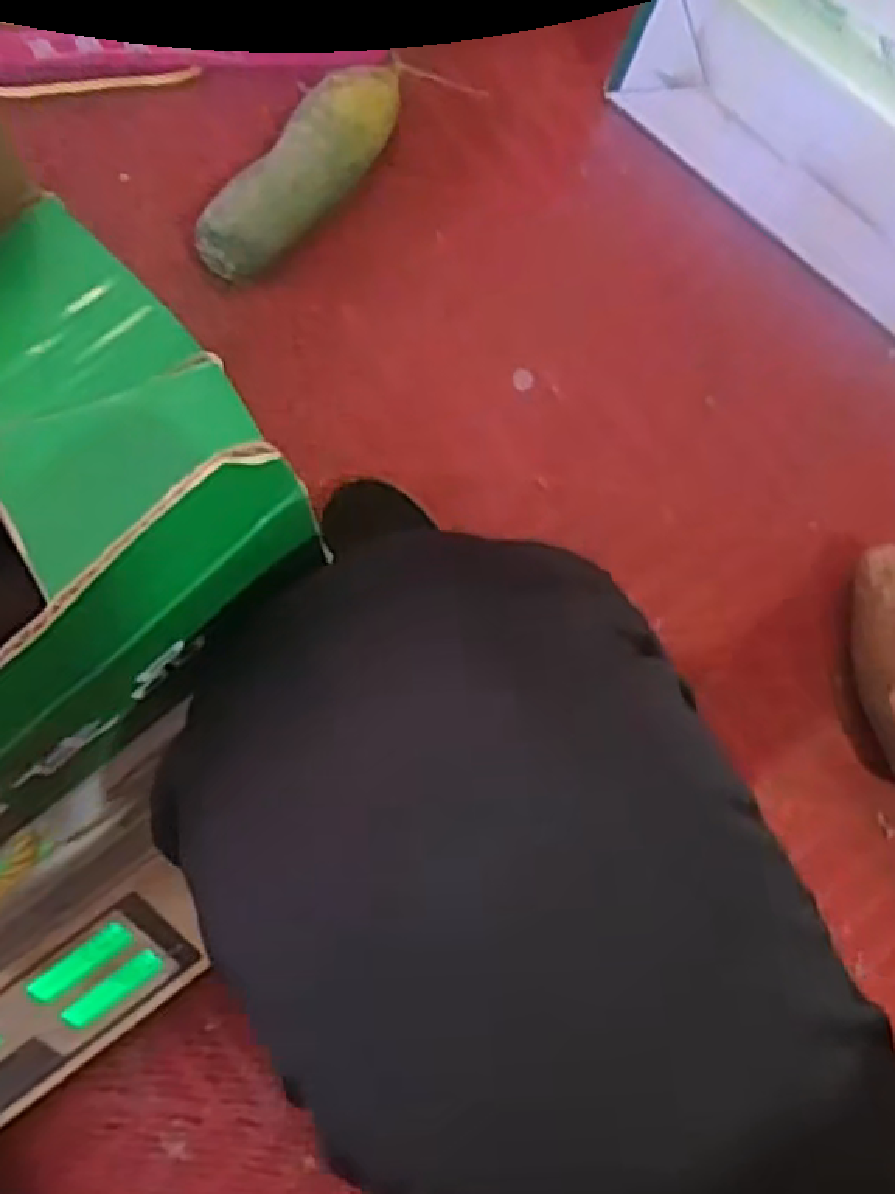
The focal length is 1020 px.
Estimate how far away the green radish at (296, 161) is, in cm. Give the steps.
Edges: (396, 68), (211, 274)
Real size ≈ 17.7 cm
Size in the image = √((396 − 211)² + (274 − 68)²) = 277 px
Depth = focal length × real size ÷ size in the image = 1020 × 17.7 ÷ 277 = 65.2 cm
